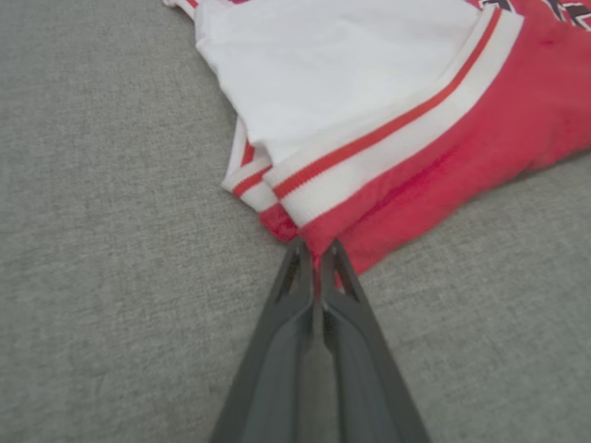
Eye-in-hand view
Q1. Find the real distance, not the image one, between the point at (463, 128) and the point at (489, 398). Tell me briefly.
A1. 9.2 cm or so.

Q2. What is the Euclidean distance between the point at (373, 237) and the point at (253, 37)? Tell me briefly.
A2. Straight line: 10.8 cm.

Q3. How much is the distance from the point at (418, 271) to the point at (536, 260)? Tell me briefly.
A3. 4.4 cm

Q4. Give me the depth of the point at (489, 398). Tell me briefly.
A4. Approximately 9.1 cm.

